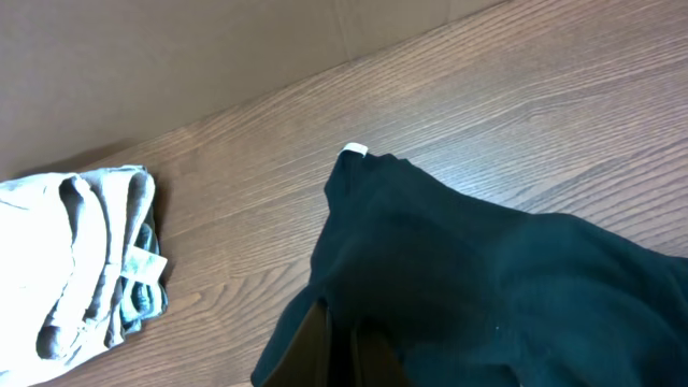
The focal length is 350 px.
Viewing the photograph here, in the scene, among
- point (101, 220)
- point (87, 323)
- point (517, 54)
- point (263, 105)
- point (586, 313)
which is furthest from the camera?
point (263, 105)

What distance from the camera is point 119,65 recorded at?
377 mm

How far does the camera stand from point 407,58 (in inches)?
19.22

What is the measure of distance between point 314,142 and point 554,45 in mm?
340

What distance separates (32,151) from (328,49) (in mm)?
429

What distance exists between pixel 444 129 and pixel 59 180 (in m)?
0.468

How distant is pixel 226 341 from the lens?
441 millimetres

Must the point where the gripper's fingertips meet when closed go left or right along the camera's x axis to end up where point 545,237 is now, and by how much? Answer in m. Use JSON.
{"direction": "right", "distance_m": 0.207}

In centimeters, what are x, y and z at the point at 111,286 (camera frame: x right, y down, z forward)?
(-27.4, 10.7, 40.6)

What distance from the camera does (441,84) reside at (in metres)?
0.469

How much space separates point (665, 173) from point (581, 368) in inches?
9.77

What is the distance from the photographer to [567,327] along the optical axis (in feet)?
1.056

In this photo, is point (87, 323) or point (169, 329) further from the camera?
point (169, 329)

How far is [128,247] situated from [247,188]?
0.162m

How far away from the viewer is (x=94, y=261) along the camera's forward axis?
40.2 cm

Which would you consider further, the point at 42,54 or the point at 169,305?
the point at 169,305

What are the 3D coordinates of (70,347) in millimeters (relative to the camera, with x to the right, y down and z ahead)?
(-309, 172, 388)

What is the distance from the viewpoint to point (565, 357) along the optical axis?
313mm

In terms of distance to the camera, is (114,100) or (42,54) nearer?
(42,54)

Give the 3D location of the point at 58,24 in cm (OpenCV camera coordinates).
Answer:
(-25.8, -15.4, 31.1)

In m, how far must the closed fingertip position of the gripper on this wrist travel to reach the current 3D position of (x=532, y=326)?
0.307

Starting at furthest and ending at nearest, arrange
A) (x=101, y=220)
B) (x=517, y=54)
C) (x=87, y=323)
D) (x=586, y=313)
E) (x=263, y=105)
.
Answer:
(x=263, y=105), (x=517, y=54), (x=101, y=220), (x=87, y=323), (x=586, y=313)

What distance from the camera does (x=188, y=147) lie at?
1.718 ft

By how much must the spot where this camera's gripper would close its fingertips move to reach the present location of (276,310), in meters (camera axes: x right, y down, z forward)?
(-0.085, 0.111, 0.344)

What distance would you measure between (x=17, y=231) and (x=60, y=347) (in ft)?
0.503

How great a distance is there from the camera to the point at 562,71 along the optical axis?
44.1cm

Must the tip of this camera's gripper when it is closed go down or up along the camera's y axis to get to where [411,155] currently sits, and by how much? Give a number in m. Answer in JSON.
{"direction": "up", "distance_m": 0.085}
